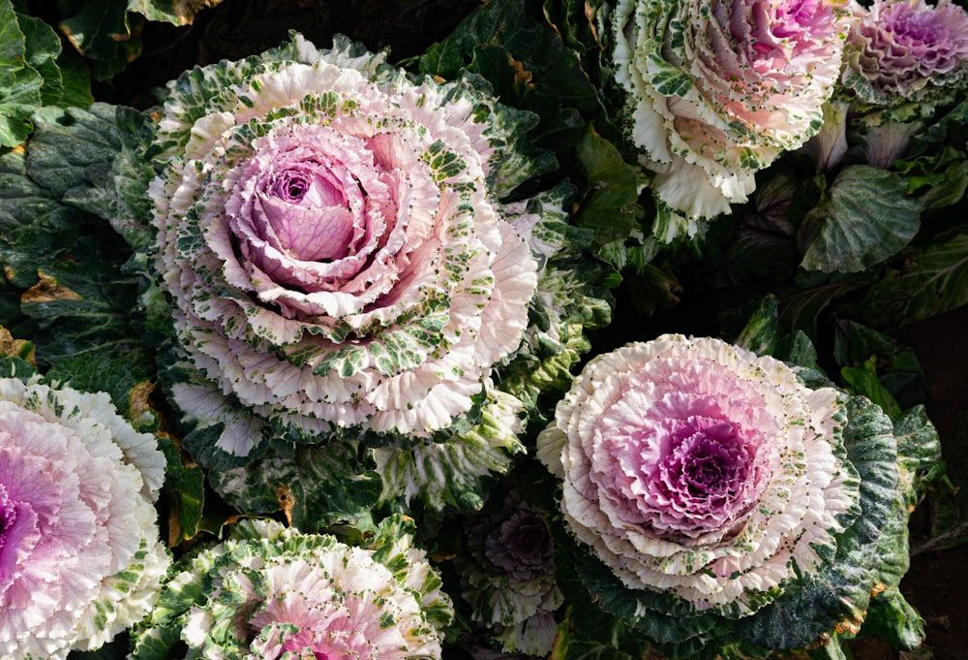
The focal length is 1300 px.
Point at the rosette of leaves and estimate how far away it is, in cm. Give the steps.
Pixel: (358, 267)
Endpoints: (188, 74), (517, 450)
Apparent size = sqrt((517 - 188)^2 + (450 - 74)^2) = 500 px
Physical size ≈ 23.8 cm
Depth = focal length * physical size / apparent size = 1300 * 23.8 / 500 = 61.9 cm
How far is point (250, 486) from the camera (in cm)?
70.2
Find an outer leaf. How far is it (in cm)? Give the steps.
Pixel: (304, 485)
Endpoints: (211, 483), (379, 485)
Apparent size = sqrt((379 - 211)^2 + (485 - 483)^2) = 168 px
Physical size ≈ 9.2 cm
Depth = focal length * physical size / apparent size = 1300 * 9.2 / 168 = 71.2 cm
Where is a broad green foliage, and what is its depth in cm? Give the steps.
Pixel: (860, 221)
Endpoints: (801, 265), (906, 187)
Apparent size = sqrt((906 - 801)^2 + (265 - 187)^2) = 131 px
Physical size ≈ 8.8 cm
Depth = focal length * physical size / apparent size = 1300 * 8.8 / 131 = 87.3 cm
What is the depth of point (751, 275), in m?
0.972
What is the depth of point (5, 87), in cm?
76.1
